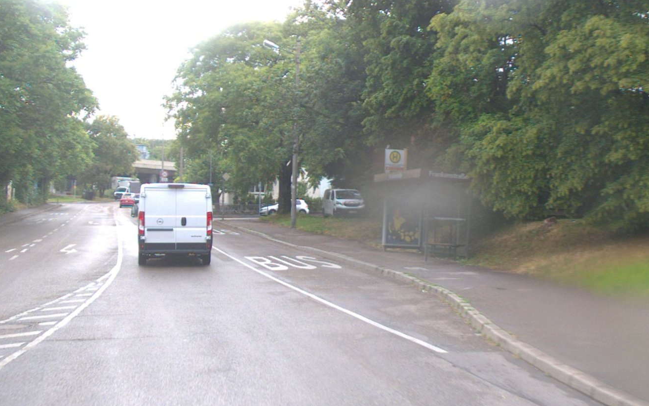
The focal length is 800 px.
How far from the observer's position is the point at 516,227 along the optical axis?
80.2 ft

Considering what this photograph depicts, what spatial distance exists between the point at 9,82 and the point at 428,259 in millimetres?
21293

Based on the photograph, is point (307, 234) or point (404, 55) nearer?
point (404, 55)

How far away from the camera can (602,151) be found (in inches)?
728

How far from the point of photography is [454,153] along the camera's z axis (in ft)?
87.1

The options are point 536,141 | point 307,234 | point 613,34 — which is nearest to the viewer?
point 613,34

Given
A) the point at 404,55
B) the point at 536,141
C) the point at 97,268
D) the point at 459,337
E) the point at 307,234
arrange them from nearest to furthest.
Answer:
the point at 459,337
the point at 536,141
the point at 97,268
the point at 404,55
the point at 307,234

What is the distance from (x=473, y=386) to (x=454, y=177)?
1612 cm

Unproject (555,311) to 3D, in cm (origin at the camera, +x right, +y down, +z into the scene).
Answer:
(357, 160, 1218)

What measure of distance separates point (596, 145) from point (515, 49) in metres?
7.27

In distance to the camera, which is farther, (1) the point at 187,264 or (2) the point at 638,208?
(1) the point at 187,264

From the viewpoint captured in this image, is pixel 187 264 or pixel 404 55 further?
pixel 404 55

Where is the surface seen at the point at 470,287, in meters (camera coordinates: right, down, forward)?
(2.92, 1.62, 15.87)

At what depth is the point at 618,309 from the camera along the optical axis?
482 inches

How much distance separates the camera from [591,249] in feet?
63.5

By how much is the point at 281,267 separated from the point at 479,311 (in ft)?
34.6

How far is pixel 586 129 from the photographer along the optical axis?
61.6ft

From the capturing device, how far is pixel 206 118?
50157mm

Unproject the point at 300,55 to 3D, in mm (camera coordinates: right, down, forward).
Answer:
(-1312, -7818, 44525)

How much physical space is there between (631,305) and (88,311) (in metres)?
8.88

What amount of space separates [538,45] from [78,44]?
1052 inches

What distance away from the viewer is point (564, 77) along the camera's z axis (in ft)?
57.7

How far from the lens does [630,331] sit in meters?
10.1
